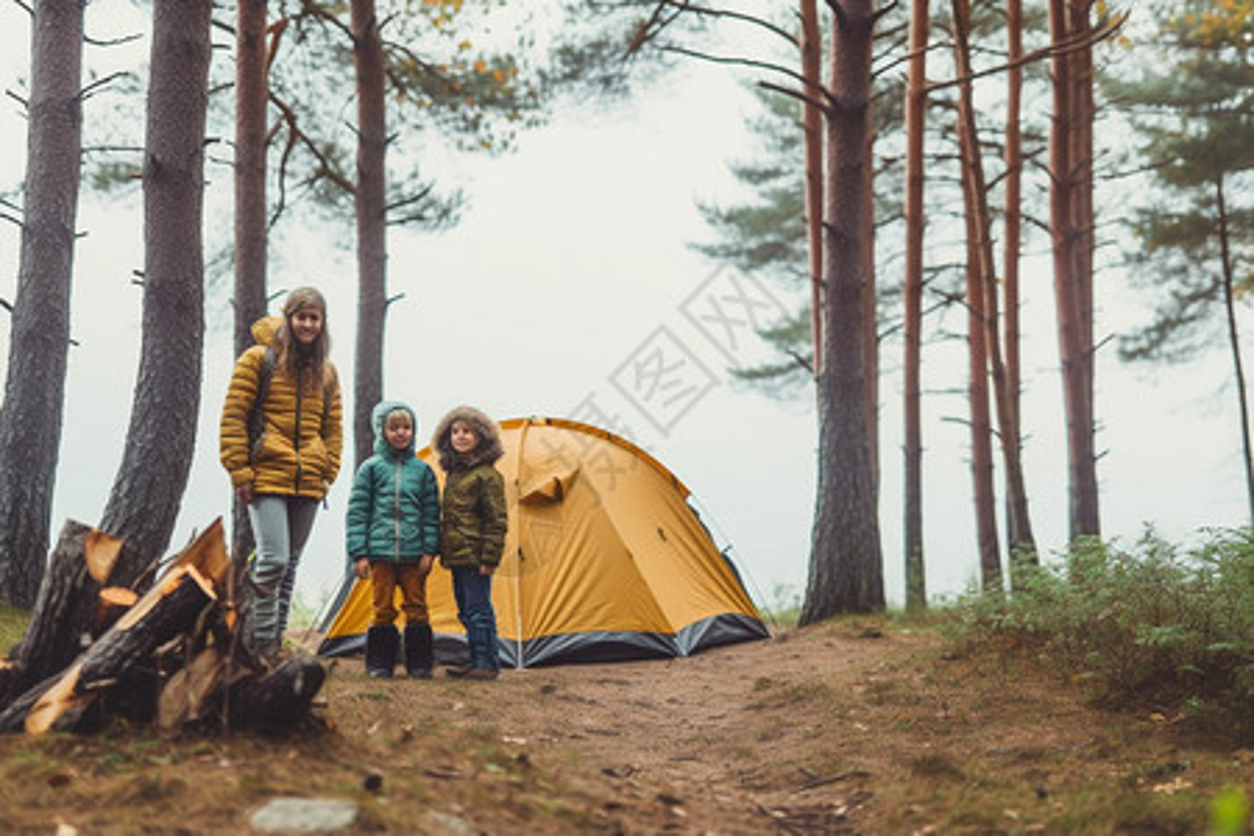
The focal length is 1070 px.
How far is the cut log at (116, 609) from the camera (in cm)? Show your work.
Edges: (95, 629), (135, 592)
True span ≈ 21.5 cm
Apparent span = √((135 − 95)² + (629 − 592)²) = 54 px
Depth = focal length × true span ÷ apparent span = 1070 × 21.5 ÷ 54 = 426.0 cm
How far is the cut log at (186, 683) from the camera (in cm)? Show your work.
Edges: (212, 647), (167, 729)
True span ≈ 32.5 cm
Apparent span = √((212 − 167)² + (729 − 647)²) = 94 px
Depth = focal length × true span ÷ apparent span = 1070 × 32.5 ÷ 94 = 369.9 cm
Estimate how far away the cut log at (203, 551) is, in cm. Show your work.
Edges: (217, 516), (217, 595)
True span ≈ 30.1 cm
Apparent span = 595 − 516 = 79 px
Depth = focal length × true span ÷ apparent span = 1070 × 30.1 ÷ 79 = 407.7 cm
